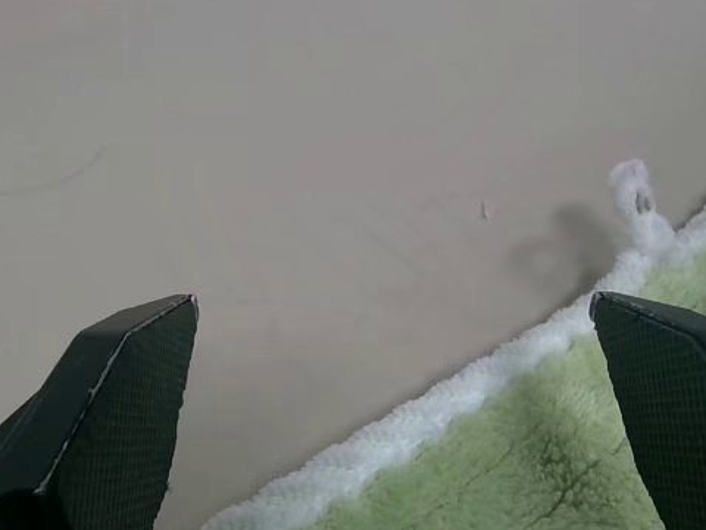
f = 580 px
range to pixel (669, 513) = 7.9 cm
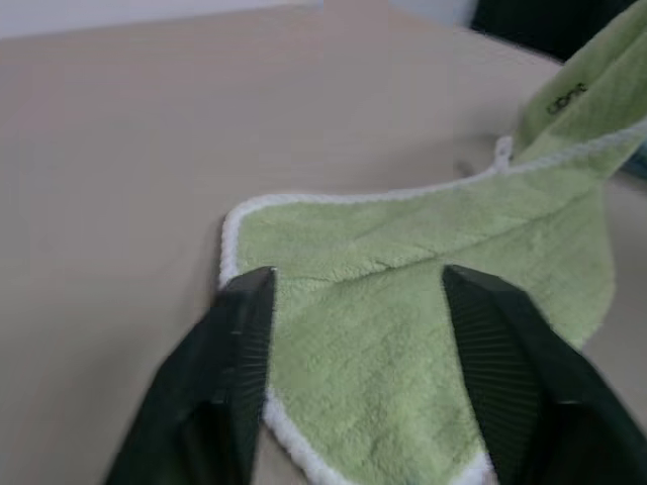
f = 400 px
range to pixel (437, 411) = 17.4 cm
